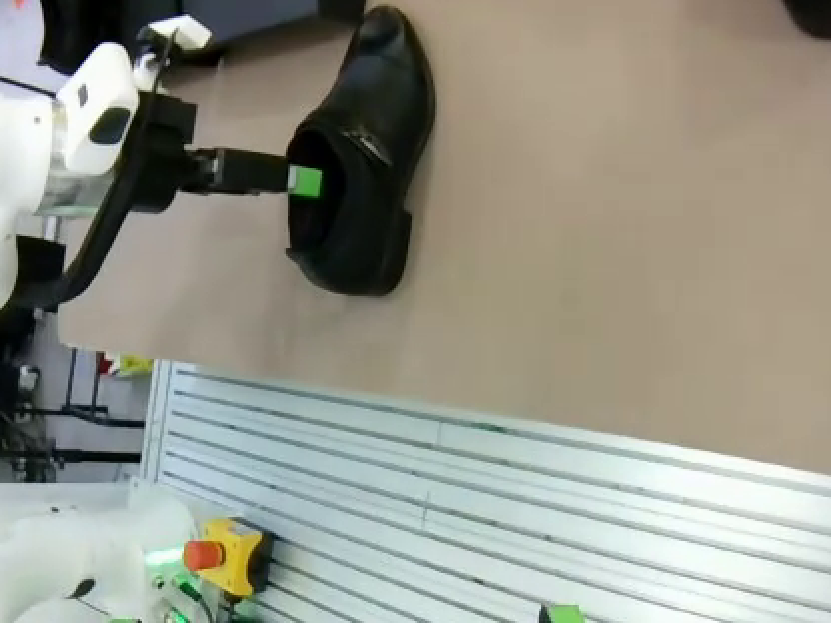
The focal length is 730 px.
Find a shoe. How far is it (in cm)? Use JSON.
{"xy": [368, 132], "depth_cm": 54.7}
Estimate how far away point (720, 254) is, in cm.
43.0
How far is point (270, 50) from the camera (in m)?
0.733
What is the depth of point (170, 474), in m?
1.037
